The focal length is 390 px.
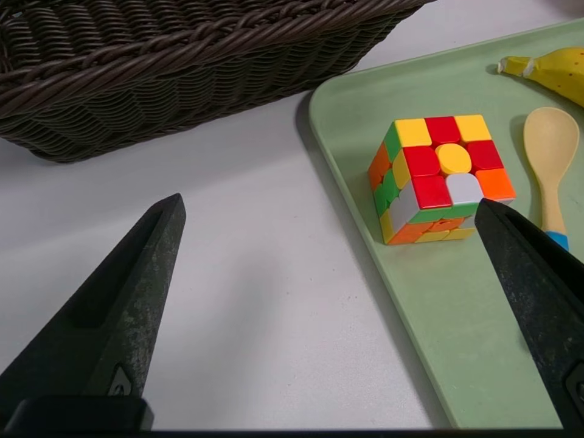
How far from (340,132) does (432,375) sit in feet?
0.544

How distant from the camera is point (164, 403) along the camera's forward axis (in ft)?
0.666

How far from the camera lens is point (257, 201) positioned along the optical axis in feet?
0.831

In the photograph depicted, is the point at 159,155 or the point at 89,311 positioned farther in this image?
the point at 159,155

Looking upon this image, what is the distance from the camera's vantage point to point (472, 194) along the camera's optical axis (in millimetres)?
200

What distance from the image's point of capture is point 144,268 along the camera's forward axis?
0.089 m

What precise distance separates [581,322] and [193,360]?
18.4cm

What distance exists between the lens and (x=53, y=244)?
232 mm

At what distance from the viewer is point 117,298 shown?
3.16 inches

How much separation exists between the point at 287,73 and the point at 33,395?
0.226 m

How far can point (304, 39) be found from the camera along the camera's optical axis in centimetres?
20.5

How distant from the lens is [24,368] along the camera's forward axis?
0.216 ft

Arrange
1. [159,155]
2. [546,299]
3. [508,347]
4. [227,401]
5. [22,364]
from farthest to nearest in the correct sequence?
1. [159,155]
2. [508,347]
3. [227,401]
4. [546,299]
5. [22,364]

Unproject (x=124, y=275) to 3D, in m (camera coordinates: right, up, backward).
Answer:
(-0.037, -0.013, -0.087)

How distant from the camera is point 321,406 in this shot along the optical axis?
0.207m

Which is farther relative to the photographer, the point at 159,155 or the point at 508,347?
the point at 159,155

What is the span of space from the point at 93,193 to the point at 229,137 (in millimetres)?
94

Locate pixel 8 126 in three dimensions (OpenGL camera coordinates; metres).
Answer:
(-0.122, 0.040, -0.170)

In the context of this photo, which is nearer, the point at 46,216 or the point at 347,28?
the point at 347,28

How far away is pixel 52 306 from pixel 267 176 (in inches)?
5.76

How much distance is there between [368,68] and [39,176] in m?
0.237

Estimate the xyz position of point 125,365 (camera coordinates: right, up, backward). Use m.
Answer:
(-0.034, -0.030, -0.079)

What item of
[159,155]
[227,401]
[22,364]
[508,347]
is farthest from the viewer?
[159,155]
